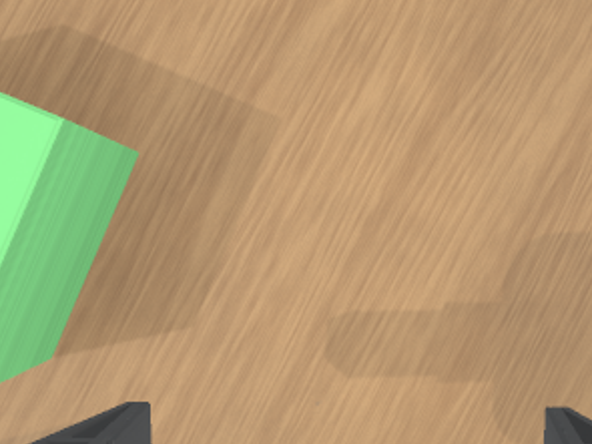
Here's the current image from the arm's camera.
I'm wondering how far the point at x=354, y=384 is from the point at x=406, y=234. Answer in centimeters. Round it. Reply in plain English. About 4 cm.
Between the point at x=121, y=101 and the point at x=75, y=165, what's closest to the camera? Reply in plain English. The point at x=75, y=165 is closest.
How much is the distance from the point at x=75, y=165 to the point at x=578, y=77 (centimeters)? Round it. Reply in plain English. That's roughly 13 cm.
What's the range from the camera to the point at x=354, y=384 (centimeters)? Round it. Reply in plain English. Close to 19 cm.
